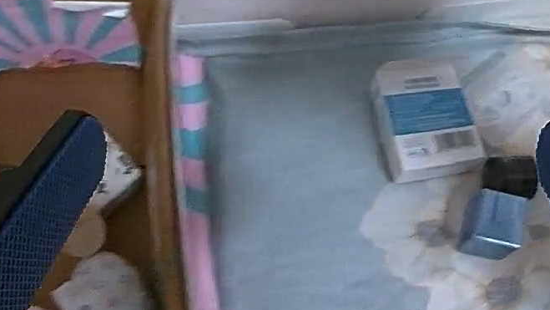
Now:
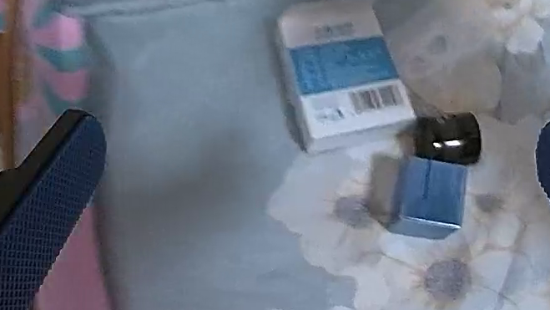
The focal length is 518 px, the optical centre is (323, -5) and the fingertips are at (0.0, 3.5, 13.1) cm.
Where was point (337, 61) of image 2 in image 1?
[423, 108]
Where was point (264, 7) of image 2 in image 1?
[363, 59]
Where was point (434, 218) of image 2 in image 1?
[493, 236]
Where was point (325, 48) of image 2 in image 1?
[414, 97]
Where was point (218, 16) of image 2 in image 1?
[322, 64]
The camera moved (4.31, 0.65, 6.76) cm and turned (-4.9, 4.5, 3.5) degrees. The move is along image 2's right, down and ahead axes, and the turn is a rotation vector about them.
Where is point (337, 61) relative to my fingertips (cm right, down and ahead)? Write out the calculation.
Match in image 1: (423, 108)
Lens distortion: too large to triangulate
Depth by eye ≈ 36.5 cm
Right of the camera = (x − centre x) × depth ÷ focal length = (337 − 323) × 36.5 ÷ 518 = 1.0 cm
Down from the camera = (y − centre y) × depth ÷ focal length = (61 − (-5)) × 36.5 ÷ 518 = 4.7 cm
Offset = (right, down, depth) − fingertips = (1.0, 4.7, 36.5) − (0.0, 3.5, 13.1) = (1.0, 1.2, 23.4) cm
Between the fingers? no
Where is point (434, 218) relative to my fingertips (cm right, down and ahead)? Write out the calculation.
Match in image 1: (493, 236)
Lens distortion: too large to triangulate
Depth by eye ≈ 29.1 cm
Right of the camera ≈ 6.8 cm
Down from the camera ≈ 13.6 cm
Offset = (right, down, depth) − fingertips = (6.8, 13.6, 29.1) − (0.0, 3.5, 13.1) = (6.8, 10.1, 16.0) cm
Between the fingers? no
